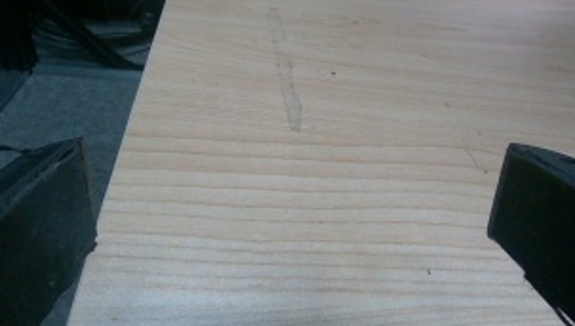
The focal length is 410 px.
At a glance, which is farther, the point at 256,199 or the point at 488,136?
the point at 488,136

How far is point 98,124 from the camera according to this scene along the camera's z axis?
1.08 metres

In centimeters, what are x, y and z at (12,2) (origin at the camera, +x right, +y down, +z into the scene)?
(-77.5, -45.0, 106.9)

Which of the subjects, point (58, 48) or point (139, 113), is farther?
point (58, 48)

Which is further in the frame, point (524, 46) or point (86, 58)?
point (86, 58)

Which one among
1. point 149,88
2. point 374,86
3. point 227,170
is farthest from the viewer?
point 374,86

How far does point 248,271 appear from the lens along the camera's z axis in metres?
0.14

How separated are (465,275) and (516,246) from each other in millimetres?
72

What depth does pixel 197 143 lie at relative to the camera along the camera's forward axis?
18.5 centimetres

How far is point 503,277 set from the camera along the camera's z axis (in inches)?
6.25

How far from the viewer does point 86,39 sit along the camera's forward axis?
1203mm

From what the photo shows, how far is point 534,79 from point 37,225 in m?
0.30

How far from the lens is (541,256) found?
8.5 cm

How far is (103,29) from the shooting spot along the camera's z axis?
1482mm

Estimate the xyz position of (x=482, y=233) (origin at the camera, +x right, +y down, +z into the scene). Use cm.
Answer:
(7.7, 2.8, 17.2)

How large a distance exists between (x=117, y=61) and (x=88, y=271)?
4.268 feet

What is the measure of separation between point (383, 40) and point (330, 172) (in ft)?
0.49

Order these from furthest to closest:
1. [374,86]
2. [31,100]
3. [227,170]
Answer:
[31,100], [374,86], [227,170]

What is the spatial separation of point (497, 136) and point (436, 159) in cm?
4.7

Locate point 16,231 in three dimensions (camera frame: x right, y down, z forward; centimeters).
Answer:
(-4.4, 1.1, 6.3)

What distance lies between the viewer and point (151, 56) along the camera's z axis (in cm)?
23.3

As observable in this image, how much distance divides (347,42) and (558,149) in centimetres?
13.8

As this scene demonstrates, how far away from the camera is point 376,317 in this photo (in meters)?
0.14
